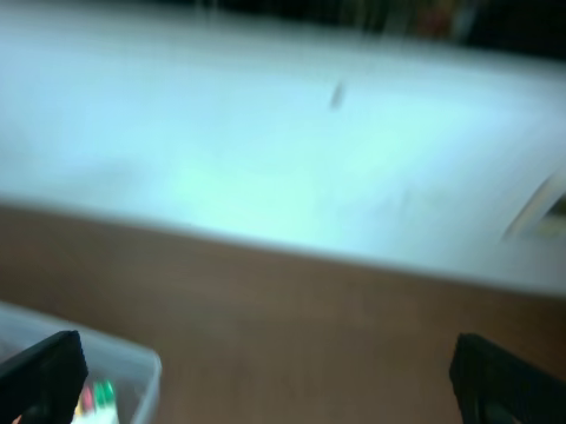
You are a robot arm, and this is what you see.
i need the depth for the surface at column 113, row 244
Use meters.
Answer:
0.710 m
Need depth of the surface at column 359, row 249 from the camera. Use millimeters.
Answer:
758 mm
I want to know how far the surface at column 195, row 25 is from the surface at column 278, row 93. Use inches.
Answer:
5.6 in
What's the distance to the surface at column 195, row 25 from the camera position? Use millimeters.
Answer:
491 mm
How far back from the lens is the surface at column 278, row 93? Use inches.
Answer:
21.4 in
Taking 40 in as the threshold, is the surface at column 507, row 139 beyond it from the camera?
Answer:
No
